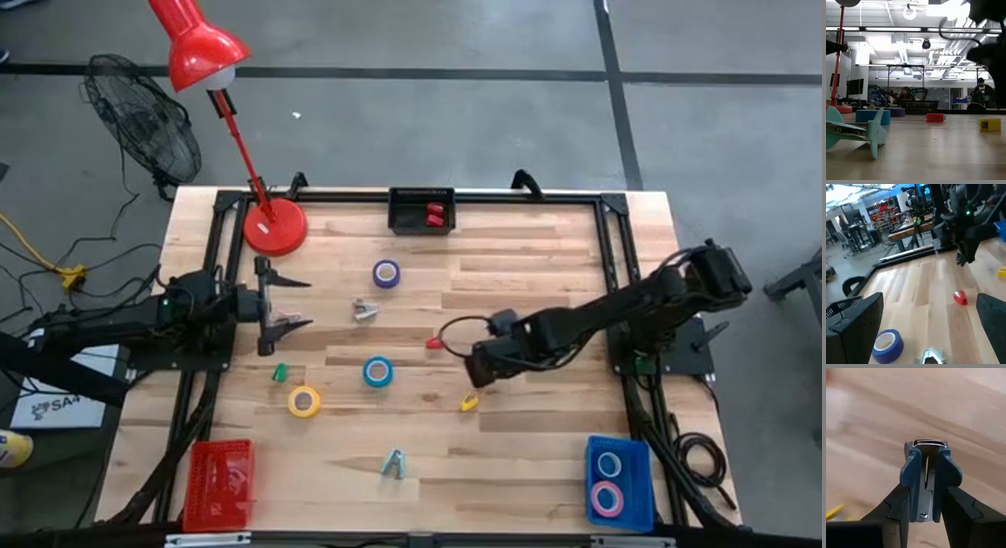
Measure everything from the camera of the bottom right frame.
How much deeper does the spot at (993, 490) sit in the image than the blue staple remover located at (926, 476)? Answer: 2.0 in
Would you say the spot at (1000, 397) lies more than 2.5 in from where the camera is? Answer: yep
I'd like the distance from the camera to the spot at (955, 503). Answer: 2.9 in
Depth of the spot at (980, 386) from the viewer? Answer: 5.3 in
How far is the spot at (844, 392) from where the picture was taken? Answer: 5.8 in
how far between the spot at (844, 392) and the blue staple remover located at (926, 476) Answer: 4.5 in
